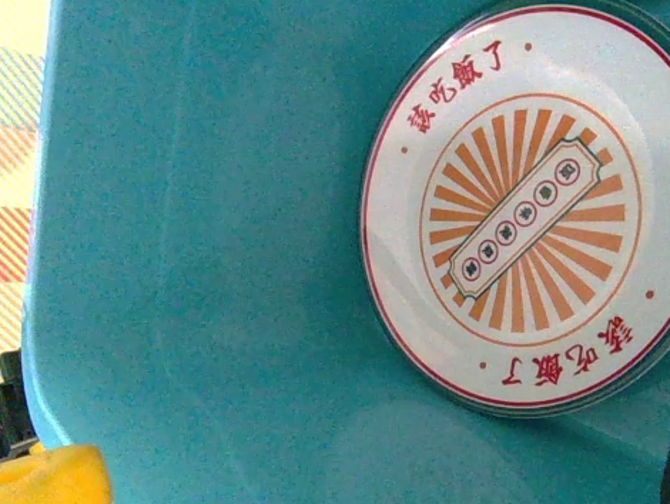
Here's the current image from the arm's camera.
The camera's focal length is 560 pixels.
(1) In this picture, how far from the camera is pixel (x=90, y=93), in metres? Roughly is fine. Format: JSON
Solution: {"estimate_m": 0.23}
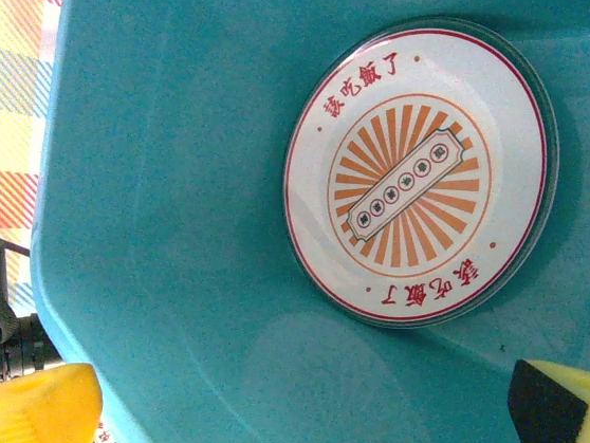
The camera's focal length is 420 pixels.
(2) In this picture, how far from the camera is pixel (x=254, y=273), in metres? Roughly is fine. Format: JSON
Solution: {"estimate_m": 0.29}
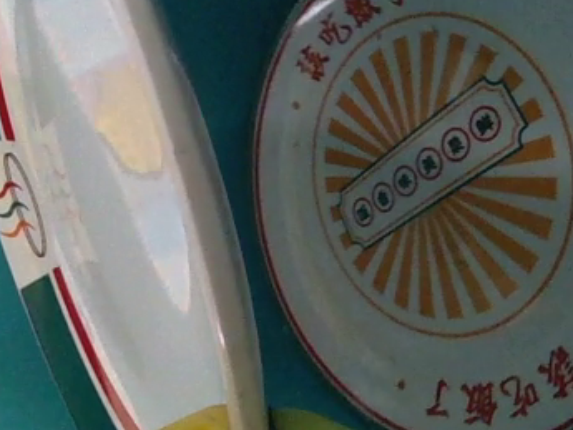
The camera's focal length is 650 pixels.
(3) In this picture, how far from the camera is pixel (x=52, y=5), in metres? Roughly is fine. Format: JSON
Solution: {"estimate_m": 0.15}
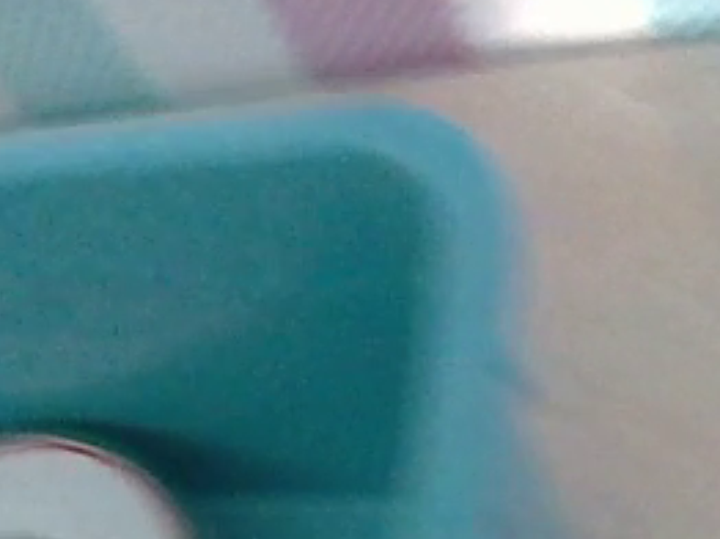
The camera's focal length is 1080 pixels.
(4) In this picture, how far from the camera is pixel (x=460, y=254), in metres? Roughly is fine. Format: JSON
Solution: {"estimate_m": 0.23}
